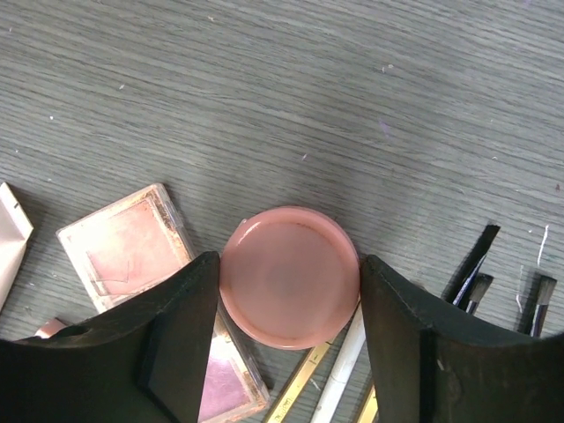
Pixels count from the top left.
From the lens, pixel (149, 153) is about 16.0 cm away.
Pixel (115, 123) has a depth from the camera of 16.0 cm.
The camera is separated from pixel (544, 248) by 15.3 cm.
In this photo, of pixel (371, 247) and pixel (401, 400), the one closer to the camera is pixel (401, 400).
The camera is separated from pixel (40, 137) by 16.3 cm.
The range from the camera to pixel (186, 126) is 15.8 cm.
